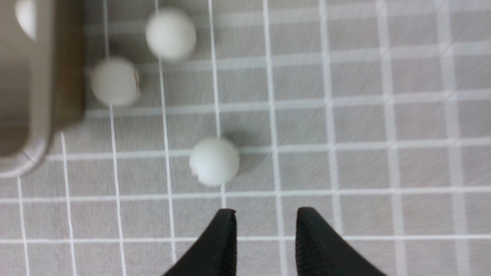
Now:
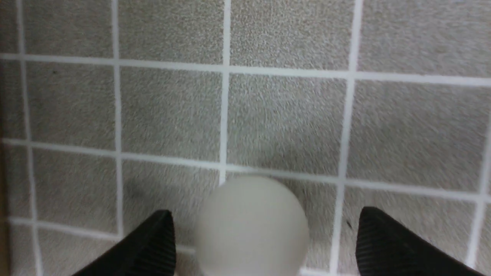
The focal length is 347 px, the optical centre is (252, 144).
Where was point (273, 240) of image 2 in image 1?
[178, 27]
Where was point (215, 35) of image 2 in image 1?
out of view
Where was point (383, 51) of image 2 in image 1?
out of view
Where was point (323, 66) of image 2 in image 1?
out of view
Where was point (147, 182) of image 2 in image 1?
[121, 43]
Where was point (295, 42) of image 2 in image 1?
out of view
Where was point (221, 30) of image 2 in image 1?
out of view
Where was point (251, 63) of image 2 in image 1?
out of view
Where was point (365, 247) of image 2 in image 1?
on the gripper
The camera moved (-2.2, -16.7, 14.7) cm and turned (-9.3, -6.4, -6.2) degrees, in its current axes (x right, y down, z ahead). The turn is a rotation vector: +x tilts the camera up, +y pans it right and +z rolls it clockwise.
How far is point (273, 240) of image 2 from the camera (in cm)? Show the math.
Match in image 1: (178, 27)
Lens distortion: small
Without the rotation = (178, 27) rotated by (9.3, 6.4, 6.2) degrees = (231, -43)
Shift in y = -43 - 240 = -283 px
Pixels from centre = -43 - 144 = -187 px
Depth = (focal length * move down - pixels from centre * move ahead) / shift = (347 * (-16.7) - (-187) * 14.7) / (-283) = (-5794.9 - (-2748.9)) / (-283) = -3046 / (-283) = 10.8 cm
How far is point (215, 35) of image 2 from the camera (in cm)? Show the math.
Match in image 1: out of view, so can't triangulate
Depth ~ 13.6 cm
